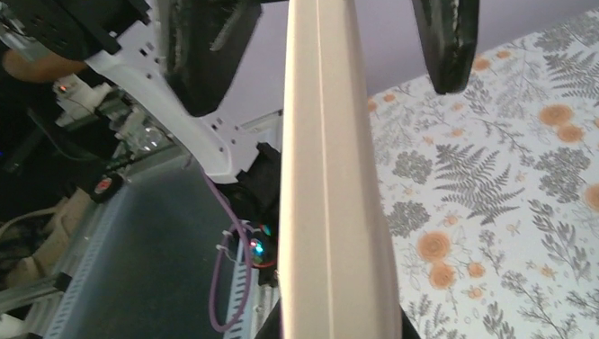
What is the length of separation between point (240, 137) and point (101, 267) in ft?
1.533

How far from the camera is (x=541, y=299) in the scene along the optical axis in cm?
36.3

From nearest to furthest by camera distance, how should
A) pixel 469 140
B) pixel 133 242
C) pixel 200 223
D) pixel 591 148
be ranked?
1. pixel 591 148
2. pixel 469 140
3. pixel 200 223
4. pixel 133 242

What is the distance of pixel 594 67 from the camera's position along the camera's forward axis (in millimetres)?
512

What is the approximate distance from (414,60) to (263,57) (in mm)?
291

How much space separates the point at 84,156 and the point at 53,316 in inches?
32.25

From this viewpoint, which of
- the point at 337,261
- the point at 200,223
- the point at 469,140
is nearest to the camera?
the point at 337,261

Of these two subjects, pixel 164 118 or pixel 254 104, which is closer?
pixel 164 118

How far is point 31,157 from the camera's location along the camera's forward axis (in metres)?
3.180

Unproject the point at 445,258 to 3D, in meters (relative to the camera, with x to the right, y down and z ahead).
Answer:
(0.172, 0.105, 0.442)

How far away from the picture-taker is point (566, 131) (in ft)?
1.541

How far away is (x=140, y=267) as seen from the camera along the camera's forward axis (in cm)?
70.0

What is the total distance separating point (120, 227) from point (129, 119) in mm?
456

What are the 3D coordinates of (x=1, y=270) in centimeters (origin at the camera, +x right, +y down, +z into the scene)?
(-81.2, 27.5, 113.0)

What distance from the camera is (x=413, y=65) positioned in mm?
728

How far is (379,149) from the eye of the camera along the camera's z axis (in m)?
0.615

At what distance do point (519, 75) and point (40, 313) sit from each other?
93.6cm

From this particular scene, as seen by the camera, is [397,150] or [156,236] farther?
[156,236]

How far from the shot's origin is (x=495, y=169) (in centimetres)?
48.5

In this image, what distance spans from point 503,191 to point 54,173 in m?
2.947

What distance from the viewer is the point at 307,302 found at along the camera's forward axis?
0.158 ft

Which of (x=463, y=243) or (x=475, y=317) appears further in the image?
(x=463, y=243)

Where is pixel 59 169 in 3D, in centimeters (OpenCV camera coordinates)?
(-160.2, -0.2, 273.0)
